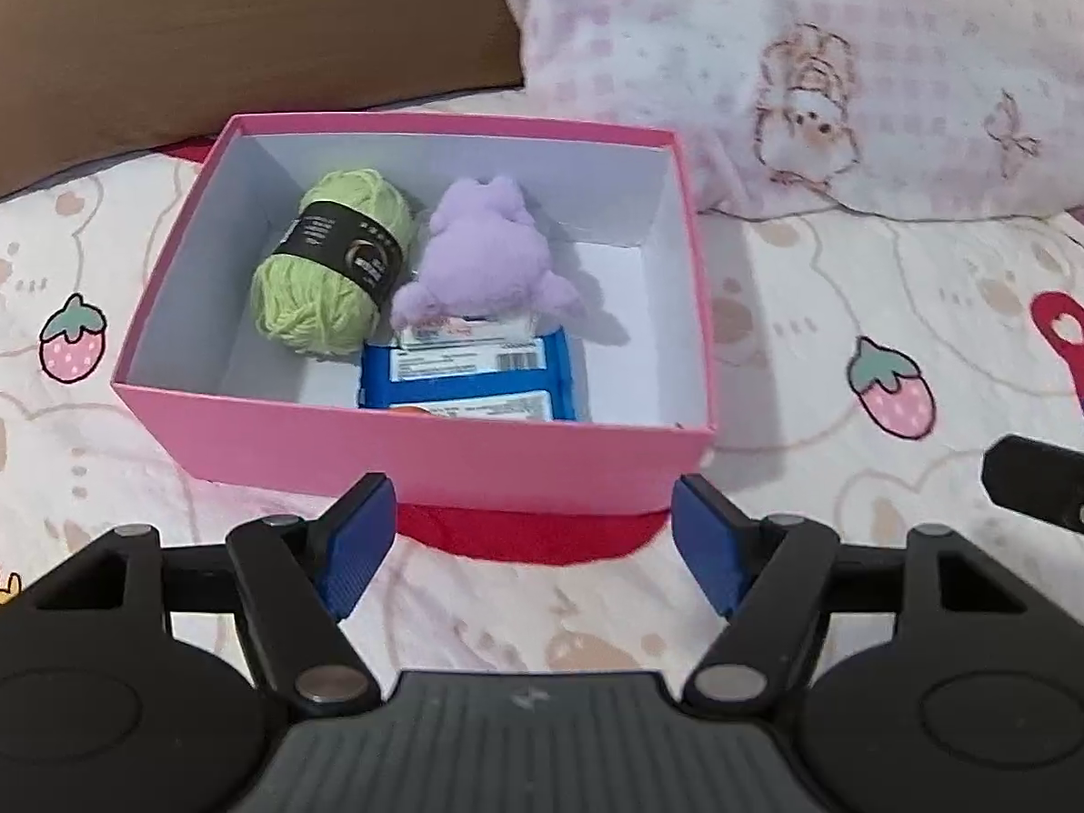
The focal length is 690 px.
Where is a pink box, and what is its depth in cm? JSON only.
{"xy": [419, 459], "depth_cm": 30.9}
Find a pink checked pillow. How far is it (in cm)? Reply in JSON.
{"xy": [819, 5], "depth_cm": 42.1}
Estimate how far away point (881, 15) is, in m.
0.420
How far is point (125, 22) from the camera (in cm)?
41.8
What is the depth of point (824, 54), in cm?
43.6
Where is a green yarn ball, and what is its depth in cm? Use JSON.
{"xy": [328, 268], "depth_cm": 37.1}
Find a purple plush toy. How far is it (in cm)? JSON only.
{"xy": [483, 250], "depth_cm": 38.0}
